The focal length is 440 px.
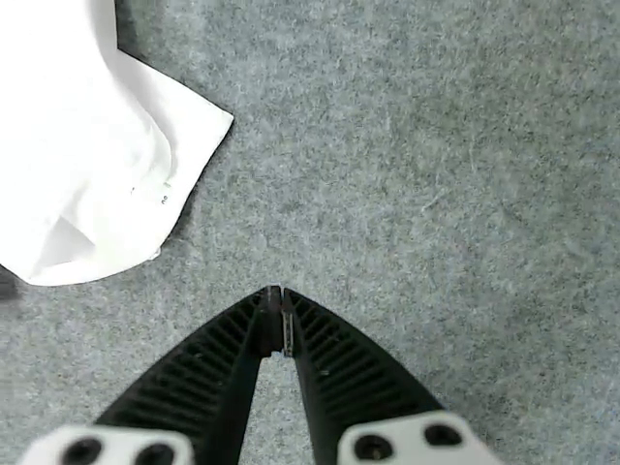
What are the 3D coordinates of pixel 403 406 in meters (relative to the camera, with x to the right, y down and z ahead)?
(0.020, 0.034, 0.084)

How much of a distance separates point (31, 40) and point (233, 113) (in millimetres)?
99

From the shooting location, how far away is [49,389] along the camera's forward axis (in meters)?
0.262

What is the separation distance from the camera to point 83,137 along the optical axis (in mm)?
224

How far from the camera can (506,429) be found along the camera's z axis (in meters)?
0.266

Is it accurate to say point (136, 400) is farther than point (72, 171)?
No

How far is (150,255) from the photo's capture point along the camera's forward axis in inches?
9.13

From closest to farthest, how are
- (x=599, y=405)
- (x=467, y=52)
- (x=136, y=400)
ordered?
(x=136, y=400)
(x=467, y=52)
(x=599, y=405)

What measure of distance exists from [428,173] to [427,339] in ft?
0.311

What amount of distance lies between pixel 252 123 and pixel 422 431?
0.177 m

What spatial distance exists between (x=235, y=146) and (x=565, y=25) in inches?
6.66

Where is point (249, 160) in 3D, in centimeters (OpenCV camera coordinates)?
(-2.5, -3.5, 22.7)

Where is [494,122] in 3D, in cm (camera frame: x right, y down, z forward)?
(9.8, -5.3, 22.1)

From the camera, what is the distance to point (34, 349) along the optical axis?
0.256 m

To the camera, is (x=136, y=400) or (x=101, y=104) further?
(x=101, y=104)

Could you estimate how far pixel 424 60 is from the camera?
21.4 centimetres

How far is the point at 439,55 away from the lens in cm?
21.4

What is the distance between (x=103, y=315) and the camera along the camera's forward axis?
0.250 m

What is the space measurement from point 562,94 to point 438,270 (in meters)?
0.107

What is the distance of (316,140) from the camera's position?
0.735ft

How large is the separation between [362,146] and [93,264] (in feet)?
0.509

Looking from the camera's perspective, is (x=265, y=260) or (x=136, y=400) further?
(x=265, y=260)

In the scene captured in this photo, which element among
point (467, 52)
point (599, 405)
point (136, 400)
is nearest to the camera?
point (136, 400)
